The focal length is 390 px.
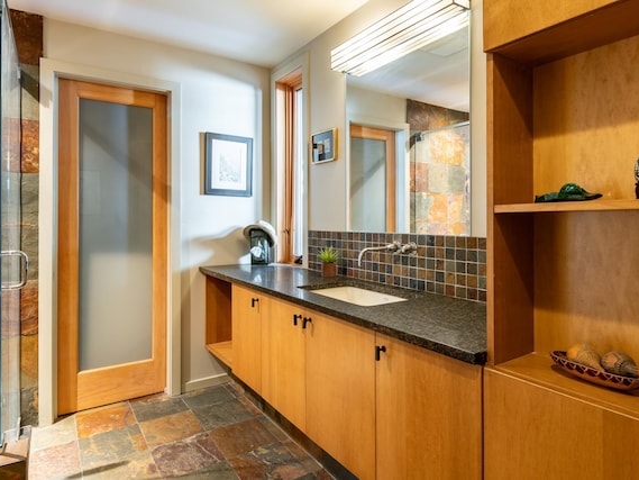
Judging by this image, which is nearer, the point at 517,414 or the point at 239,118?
the point at 517,414

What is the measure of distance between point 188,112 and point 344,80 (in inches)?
46.3

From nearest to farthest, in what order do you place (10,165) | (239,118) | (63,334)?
1. (10,165)
2. (63,334)
3. (239,118)

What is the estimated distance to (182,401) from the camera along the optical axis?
9.00 feet

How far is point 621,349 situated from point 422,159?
1189 mm

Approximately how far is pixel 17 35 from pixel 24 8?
159 millimetres

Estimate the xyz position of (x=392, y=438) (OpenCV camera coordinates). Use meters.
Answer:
(0.26, 0.70, 1.41)

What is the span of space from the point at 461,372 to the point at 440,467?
33 centimetres

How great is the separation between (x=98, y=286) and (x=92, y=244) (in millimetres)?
287

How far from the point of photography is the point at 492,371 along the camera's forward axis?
3.62 ft

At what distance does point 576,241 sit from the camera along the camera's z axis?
1.18m

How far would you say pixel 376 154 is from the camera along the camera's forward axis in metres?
2.29

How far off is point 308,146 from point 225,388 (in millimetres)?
1913

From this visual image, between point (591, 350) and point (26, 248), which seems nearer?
point (591, 350)

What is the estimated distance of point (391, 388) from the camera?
140 cm

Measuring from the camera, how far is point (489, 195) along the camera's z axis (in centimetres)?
116

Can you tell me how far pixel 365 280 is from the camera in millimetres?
2339

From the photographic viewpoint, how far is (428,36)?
1.92 meters

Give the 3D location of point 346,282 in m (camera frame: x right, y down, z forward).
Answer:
(0.16, 0.25, 2.32)

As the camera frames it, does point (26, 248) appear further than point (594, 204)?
Yes

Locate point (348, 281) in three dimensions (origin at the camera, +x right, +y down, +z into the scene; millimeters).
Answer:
(173, 247, 2356)

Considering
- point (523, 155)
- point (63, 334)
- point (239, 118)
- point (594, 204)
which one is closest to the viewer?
point (594, 204)

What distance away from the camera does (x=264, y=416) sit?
8.36 feet
